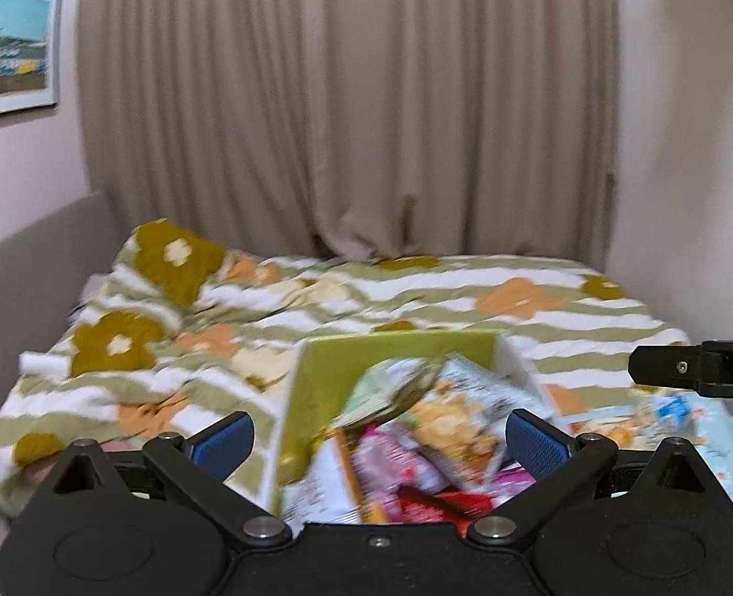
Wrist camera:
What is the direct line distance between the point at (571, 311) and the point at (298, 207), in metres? About 1.041 m
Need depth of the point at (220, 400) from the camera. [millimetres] About 733 mm
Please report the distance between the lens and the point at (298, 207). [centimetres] About 146.7 cm
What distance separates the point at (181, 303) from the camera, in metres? About 1.091 m
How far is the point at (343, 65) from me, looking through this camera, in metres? About 1.193 m
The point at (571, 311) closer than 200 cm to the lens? Yes
